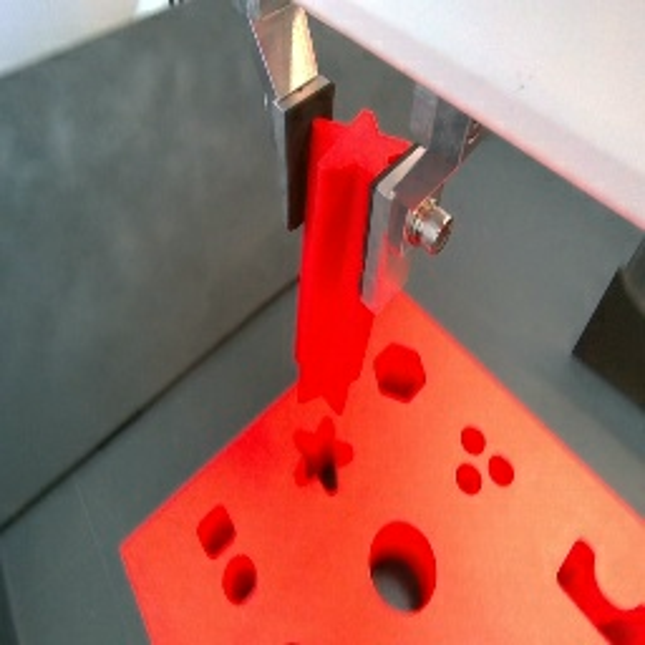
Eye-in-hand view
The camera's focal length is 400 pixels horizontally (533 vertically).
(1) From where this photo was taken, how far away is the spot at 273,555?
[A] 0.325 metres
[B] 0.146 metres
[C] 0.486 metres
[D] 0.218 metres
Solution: D
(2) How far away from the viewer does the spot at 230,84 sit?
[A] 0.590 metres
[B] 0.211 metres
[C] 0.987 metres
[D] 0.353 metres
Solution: D
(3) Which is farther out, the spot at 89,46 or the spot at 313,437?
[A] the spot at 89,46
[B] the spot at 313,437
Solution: A
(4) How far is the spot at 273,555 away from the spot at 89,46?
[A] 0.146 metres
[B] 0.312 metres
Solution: B
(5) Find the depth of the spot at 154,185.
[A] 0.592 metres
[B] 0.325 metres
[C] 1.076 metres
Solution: B
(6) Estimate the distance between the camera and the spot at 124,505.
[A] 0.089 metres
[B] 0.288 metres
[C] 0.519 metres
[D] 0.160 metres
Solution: B
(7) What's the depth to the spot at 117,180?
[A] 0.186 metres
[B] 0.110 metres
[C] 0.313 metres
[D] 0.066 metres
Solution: C
